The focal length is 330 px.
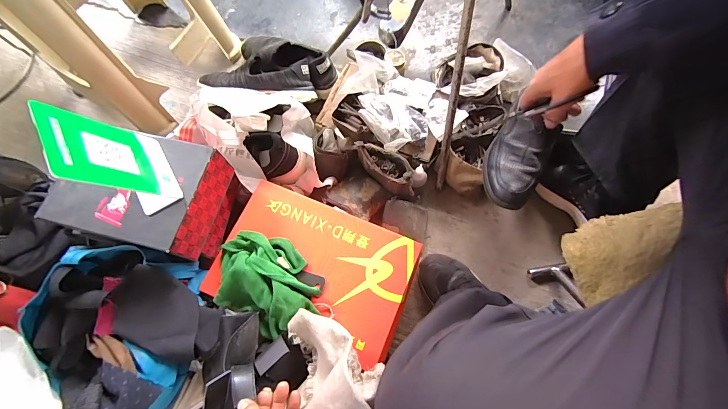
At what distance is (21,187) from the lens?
0.684 m

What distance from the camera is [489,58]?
28.21 inches

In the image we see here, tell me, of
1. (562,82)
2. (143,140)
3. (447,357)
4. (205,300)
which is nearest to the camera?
(447,357)

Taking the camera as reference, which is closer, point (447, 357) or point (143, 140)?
point (447, 357)

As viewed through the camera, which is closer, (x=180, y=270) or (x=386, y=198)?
(x=180, y=270)

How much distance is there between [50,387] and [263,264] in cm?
30.6

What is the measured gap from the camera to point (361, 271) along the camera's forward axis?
0.562 metres

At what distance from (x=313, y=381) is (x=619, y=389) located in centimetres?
36.8

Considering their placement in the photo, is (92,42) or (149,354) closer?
(149,354)

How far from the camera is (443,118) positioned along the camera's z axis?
681 mm

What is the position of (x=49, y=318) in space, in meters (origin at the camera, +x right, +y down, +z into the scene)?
(-0.425, 0.155, 0.452)

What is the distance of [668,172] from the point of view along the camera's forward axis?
507 mm

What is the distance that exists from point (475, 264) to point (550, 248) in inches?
5.83

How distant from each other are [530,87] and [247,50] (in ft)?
2.213

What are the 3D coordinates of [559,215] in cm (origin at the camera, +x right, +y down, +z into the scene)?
(39.7, 2.3, 68.0)

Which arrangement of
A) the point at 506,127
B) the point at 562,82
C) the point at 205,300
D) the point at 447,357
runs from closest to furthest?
1. the point at 447,357
2. the point at 562,82
3. the point at 205,300
4. the point at 506,127

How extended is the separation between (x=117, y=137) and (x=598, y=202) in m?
0.751

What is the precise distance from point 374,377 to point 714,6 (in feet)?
1.635

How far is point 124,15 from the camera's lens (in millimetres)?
915

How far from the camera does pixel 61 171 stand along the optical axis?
353 mm

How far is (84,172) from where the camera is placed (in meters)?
0.373

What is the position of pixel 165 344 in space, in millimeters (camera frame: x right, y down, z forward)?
(-273, 193, 459)

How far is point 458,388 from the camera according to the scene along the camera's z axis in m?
0.189
